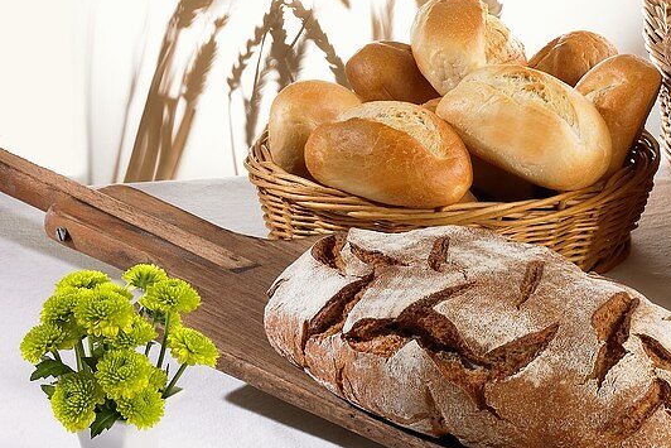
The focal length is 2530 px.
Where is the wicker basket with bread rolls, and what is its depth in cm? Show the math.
Position in the image: (468, 138)
Opposite edges: (254, 144), (648, 135)
Size in the image = √((648 − 254)² + (144 − 135)²) = 394 px
Physical size ≈ 27.1 cm
Distance from the camera = focal length × physical size / size in the image = 2530 × 27.1 / 394 = 174.0 cm
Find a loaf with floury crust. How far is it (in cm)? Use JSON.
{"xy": [505, 351], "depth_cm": 148.6}
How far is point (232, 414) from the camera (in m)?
1.592
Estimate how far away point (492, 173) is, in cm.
174.0
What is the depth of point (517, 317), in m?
1.494
